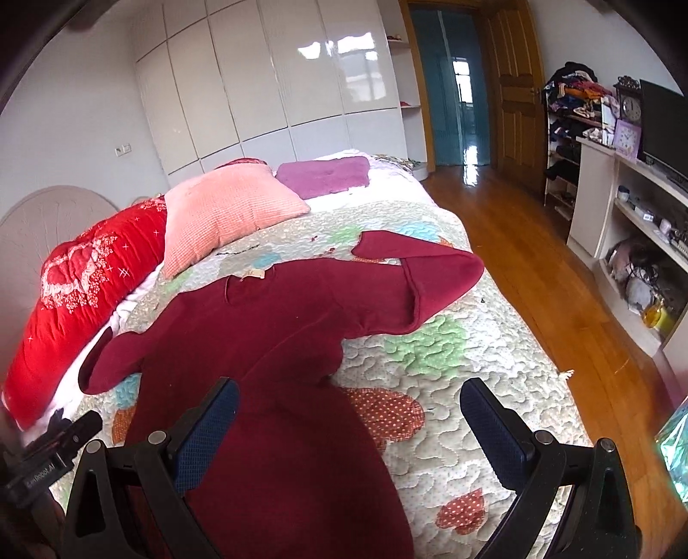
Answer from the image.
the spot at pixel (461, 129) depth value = 2.35 m
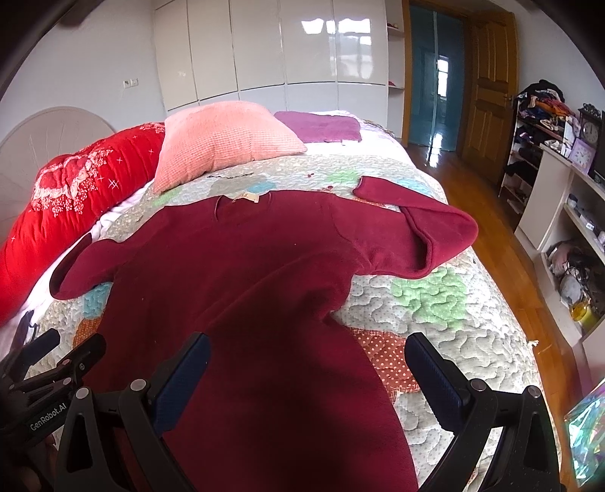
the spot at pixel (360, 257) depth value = 0.25 m
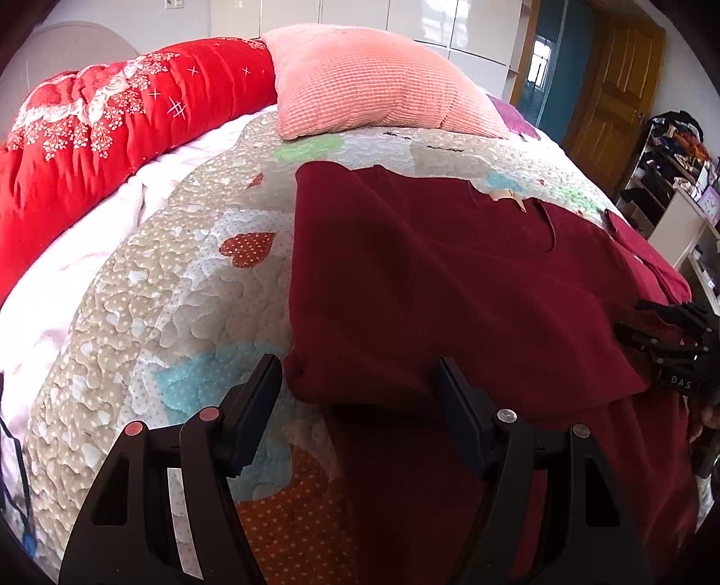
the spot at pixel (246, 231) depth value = 0.21 m
